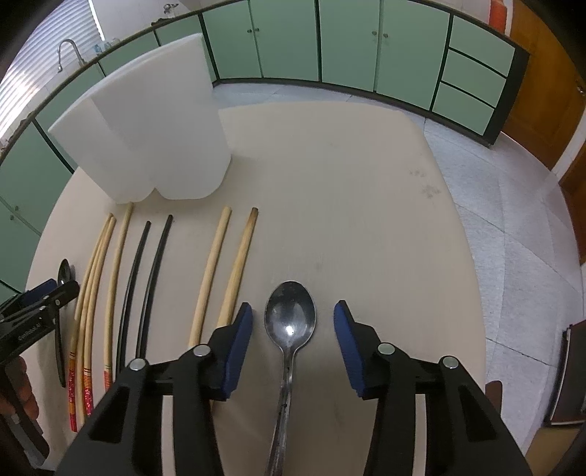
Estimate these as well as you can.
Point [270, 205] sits 0.17 meters from the camera.
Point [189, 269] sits 0.15 meters from the camera.
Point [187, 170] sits 0.15 meters from the camera.
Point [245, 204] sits 0.17 meters from the camera.
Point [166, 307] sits 0.14 meters from the camera.
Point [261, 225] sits 0.16 meters from the camera.
